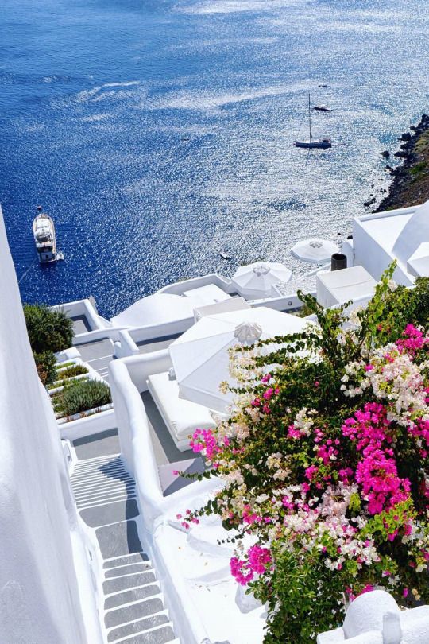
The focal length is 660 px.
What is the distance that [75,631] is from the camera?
545 centimetres

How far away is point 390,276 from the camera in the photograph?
25.8ft

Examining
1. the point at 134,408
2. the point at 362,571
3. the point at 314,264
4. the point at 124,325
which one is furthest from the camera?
the point at 314,264

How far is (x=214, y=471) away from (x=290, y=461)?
1094mm

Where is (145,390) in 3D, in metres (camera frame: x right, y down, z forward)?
(-1.71, 1.71, 16.44)

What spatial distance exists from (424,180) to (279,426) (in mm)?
59440

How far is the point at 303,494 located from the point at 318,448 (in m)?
0.49

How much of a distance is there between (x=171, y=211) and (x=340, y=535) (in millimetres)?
59936

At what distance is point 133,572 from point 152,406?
611cm

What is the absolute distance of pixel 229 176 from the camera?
6944cm

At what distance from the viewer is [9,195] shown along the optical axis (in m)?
68.0

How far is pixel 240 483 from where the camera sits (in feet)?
23.6

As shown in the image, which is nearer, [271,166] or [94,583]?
[94,583]

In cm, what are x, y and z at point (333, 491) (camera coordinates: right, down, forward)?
(117, 167, 650)

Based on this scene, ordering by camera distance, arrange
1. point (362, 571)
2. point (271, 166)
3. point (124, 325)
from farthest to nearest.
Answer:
point (271, 166)
point (124, 325)
point (362, 571)

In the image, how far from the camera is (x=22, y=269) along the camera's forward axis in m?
58.3

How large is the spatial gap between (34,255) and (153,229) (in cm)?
1119

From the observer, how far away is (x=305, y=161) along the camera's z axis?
71.1 metres

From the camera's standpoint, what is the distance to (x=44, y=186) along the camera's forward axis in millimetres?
69812

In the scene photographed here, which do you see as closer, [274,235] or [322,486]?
[322,486]

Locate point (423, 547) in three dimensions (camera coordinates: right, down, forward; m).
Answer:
(1.94, 2.10, 6.14)

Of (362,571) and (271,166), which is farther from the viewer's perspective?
(271,166)

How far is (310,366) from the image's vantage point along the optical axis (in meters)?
7.60
